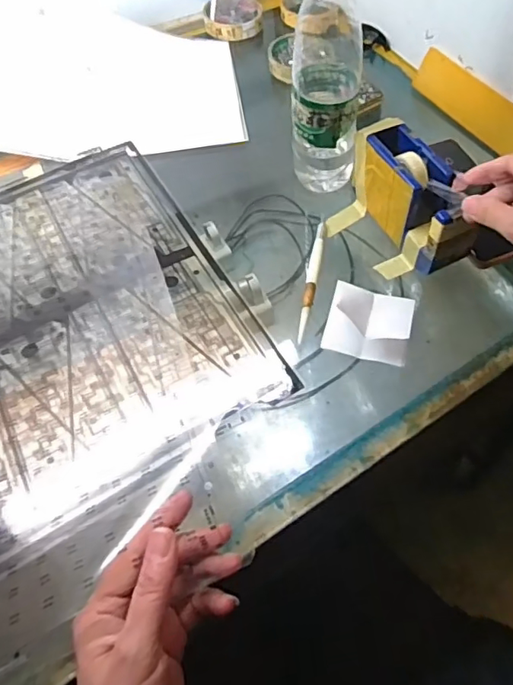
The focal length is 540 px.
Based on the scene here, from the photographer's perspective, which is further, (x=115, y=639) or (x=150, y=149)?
(x=150, y=149)

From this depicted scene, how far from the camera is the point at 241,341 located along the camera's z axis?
0.47 meters

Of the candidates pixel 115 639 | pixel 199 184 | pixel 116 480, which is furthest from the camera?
pixel 199 184

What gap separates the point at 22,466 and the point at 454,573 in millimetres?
939

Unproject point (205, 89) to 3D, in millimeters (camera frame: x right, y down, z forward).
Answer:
(-63, -319, 644)

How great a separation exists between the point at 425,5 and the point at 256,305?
41.1 centimetres

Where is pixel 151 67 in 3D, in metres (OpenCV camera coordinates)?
(-0.130, -0.346, 0.643)

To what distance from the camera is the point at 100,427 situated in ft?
1.44

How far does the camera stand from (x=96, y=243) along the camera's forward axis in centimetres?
53.3

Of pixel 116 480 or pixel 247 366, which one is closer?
pixel 116 480

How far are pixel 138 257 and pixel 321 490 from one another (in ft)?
0.89

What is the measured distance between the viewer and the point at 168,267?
51.1 cm

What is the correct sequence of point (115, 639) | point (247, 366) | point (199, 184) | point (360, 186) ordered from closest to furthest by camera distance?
point (115, 639), point (247, 366), point (360, 186), point (199, 184)

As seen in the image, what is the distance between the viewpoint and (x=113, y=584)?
1.121 feet

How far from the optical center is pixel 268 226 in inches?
28.88

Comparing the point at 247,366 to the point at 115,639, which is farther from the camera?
the point at 247,366

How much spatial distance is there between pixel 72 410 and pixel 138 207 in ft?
0.72

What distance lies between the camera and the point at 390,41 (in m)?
0.66

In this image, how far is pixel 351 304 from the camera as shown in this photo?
17.26 inches

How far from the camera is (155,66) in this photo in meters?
0.65

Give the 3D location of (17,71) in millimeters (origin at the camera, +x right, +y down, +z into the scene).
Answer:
(-263, -303, 585)

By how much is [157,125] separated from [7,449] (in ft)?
1.27

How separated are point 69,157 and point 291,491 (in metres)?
0.43
